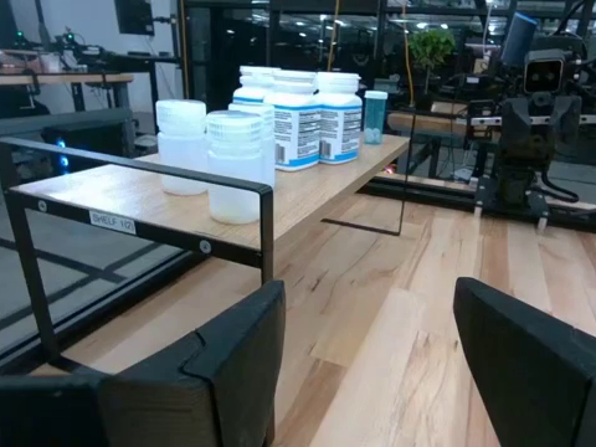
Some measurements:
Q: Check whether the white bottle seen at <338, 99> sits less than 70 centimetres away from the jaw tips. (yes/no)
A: Yes.
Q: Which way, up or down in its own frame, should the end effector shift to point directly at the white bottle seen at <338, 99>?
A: Up.
